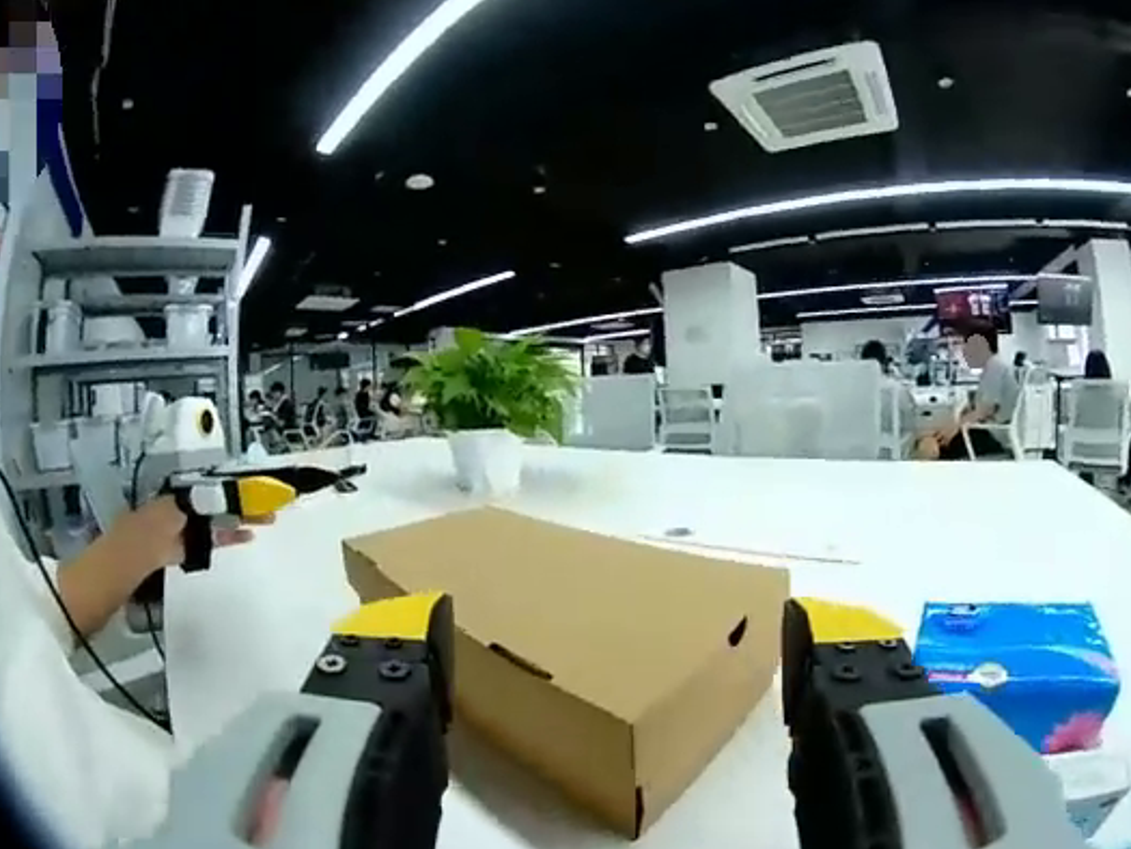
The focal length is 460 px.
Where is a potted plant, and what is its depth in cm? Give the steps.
Pixel: (492, 391)
Opposite edges: (448, 436), (557, 359)
Apparent size = sqrt((557 - 448)^2 + (436 - 359)^2) = 133 px
Real size: about 26.8 cm
Depth = focal length * real size / apparent size = 460 * 26.8 / 133 = 92.7 cm
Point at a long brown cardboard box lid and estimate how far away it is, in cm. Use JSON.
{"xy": [612, 617], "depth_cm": 20.9}
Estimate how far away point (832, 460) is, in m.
0.992
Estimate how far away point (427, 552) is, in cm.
30.1
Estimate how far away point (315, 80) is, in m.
1.687
